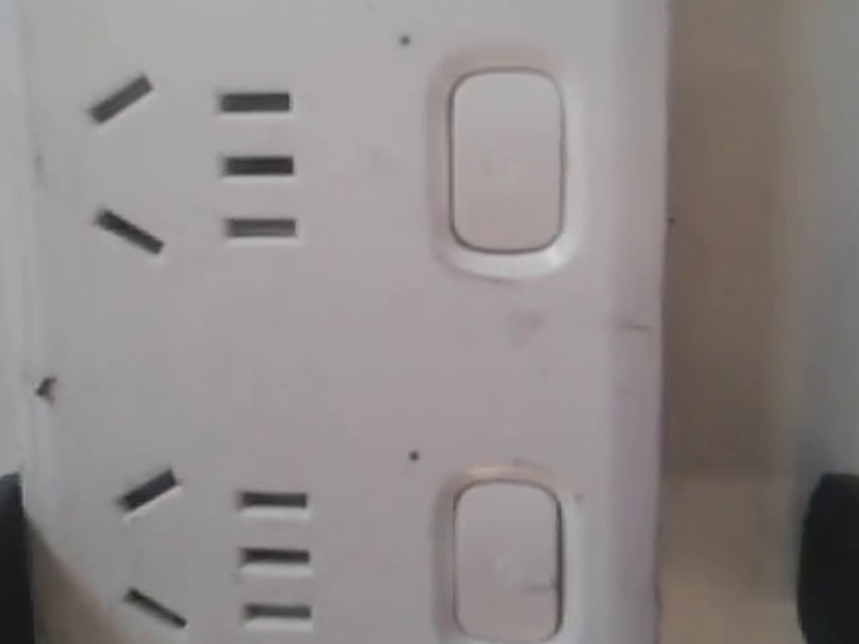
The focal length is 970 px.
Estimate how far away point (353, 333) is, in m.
0.094
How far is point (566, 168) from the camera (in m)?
0.090
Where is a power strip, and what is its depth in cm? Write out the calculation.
Location: (326, 351)
Opposite edges: (36, 328), (660, 328)
Apparent span = 660 − 36 = 624 px
Physical span ≈ 6.2 cm
Depth = focal length × physical span / apparent span = 970 × 6.2 / 624 = 9.6 cm
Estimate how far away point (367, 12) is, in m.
0.089
